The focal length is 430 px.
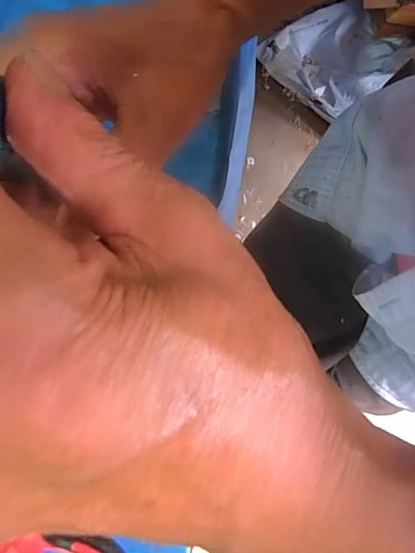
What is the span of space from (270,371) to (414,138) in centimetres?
32.3

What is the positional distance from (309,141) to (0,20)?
73.2 centimetres

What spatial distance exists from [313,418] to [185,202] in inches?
2.41

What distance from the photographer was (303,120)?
937mm

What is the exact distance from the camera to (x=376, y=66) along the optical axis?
87.1cm

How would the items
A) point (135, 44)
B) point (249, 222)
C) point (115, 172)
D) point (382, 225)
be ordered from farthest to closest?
point (249, 222) > point (382, 225) > point (135, 44) > point (115, 172)

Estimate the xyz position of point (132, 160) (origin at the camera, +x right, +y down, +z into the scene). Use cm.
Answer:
(-2.0, -3.2, 11.3)

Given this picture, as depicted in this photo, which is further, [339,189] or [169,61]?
[339,189]

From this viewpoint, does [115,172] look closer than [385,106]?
Yes

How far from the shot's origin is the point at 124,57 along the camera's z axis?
15.2 centimetres

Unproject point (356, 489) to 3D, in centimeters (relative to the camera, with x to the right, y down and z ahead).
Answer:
(3.9, 5.0, 12.4)

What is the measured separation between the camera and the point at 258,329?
0.347ft

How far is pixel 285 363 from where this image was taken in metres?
0.11

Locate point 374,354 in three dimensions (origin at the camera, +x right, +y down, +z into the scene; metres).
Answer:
(0.165, 0.068, 0.441)

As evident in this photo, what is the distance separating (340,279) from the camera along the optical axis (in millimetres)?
415

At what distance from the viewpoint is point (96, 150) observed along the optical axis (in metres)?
0.11

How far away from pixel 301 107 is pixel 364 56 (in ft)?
0.63

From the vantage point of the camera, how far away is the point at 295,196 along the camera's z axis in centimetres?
41.0

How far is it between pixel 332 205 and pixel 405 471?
0.965 feet

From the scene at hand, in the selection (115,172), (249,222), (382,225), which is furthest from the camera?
(249,222)

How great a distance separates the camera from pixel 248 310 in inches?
4.20
